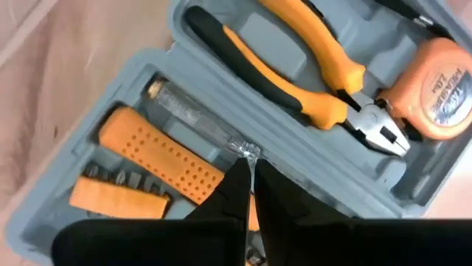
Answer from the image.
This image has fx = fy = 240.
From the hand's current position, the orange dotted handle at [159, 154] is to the left.
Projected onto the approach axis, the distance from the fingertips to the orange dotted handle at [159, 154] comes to 2.2 cm.
